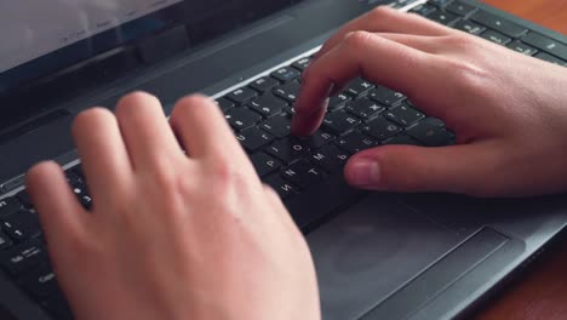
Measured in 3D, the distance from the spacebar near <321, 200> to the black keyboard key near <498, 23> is 19.5 cm.
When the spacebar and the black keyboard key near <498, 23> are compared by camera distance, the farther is the black keyboard key.
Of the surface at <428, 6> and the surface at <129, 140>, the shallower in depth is the surface at <129, 140>.
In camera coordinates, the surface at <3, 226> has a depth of 59.7 cm.
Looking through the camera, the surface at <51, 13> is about 64.1 cm away.
